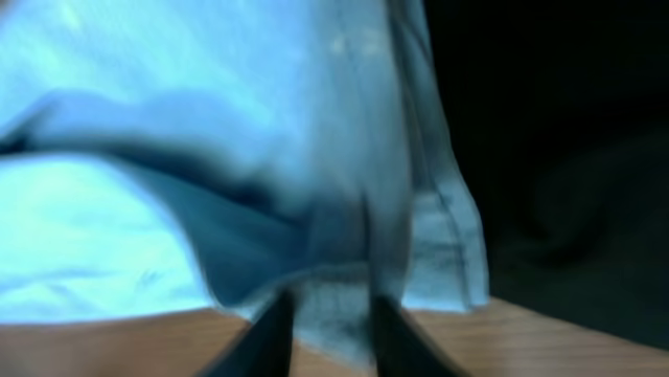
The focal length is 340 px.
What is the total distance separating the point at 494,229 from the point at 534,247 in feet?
0.05

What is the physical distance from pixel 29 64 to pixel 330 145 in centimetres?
12.6

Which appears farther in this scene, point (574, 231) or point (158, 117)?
point (158, 117)

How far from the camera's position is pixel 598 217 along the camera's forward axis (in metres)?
0.11

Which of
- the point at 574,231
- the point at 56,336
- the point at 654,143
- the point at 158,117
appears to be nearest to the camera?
the point at 654,143

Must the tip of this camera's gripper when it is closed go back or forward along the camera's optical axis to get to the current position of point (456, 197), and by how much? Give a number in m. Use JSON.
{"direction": "forward", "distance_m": 0.025}

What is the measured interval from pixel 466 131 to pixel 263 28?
0.07 m

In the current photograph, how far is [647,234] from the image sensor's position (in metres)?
0.11

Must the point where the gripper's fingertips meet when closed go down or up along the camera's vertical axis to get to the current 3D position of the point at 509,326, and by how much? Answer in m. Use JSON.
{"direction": "down", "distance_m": 0.030}

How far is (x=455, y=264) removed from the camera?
0.13 metres

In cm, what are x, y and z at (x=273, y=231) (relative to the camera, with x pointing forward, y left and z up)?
(14.3, 2.5, -1.9)

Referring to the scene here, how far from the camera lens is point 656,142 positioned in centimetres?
9.0

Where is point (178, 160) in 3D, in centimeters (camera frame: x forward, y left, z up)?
(14.5, 6.6, 1.1)

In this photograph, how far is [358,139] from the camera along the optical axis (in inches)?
4.53

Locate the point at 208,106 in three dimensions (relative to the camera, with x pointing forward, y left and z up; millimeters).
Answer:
(128, 47, 31)

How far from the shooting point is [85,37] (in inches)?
4.86

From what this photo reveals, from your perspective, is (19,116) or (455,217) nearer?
(455,217)

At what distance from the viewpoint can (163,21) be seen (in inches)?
4.44

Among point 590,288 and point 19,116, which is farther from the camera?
point 19,116

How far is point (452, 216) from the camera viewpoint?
0.404ft

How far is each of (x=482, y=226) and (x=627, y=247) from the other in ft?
0.16

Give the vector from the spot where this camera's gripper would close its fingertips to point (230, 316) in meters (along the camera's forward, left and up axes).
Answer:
(0.120, 0.064, -0.047)

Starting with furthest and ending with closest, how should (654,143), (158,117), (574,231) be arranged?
(158,117) → (574,231) → (654,143)

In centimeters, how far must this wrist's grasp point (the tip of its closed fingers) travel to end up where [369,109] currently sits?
6.2

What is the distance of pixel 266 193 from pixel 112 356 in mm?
278

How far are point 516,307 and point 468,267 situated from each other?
38mm

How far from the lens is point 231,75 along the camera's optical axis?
118mm
